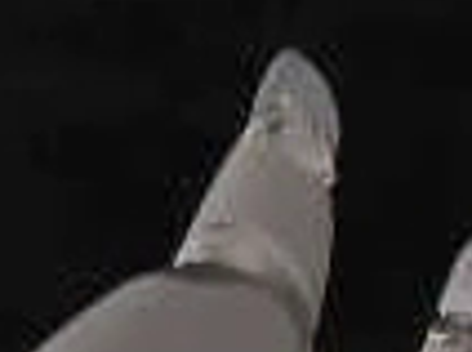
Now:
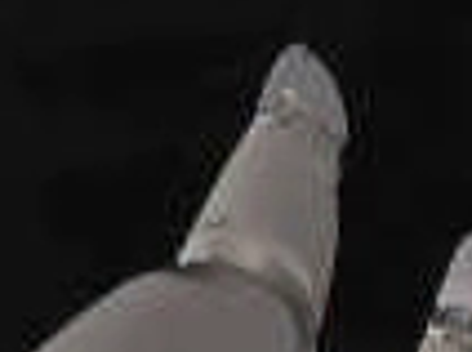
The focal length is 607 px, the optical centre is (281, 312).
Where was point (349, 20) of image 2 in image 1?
out of view
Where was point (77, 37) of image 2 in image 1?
[80, 0]
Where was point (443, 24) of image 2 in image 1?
[440, 2]
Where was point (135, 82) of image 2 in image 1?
[137, 47]
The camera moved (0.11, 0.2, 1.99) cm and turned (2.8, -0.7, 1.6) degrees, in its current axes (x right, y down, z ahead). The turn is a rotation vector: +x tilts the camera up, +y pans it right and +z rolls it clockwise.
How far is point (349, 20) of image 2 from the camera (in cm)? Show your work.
Same point in image 1: out of view, so can't triangulate
Depth ~ 73.3 cm
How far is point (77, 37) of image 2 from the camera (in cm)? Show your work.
Same point in image 1: (80, 0)
Lens distortion: too large to triangulate
Depth ~ 86.2 cm
